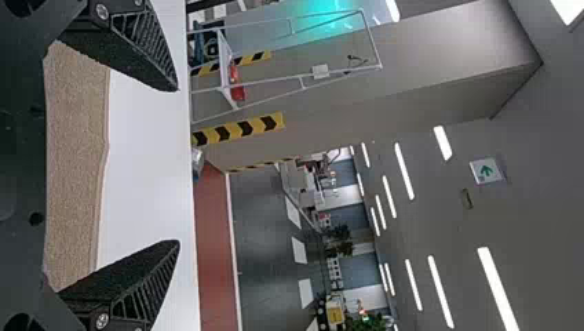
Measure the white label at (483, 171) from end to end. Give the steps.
Actual size ≈ 24.5 cm
Endpoints: (472, 174), (497, 168)
Size in pixels = sqrt((497 - 472)^2 + (174 - 168)^2) = 26 px
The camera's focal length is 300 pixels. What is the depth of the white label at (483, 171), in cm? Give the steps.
Depth = focal length * actual size / size in pixels = 300 * 24.5 / 26 = 282.7 cm
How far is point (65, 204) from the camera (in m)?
0.28
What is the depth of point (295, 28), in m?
2.60
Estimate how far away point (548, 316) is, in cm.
266.1
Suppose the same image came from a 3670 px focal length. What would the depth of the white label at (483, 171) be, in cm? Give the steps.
Depth = focal length * actual size / size in pixels = 3670 * 24.5 / 26 = 3458.3 cm
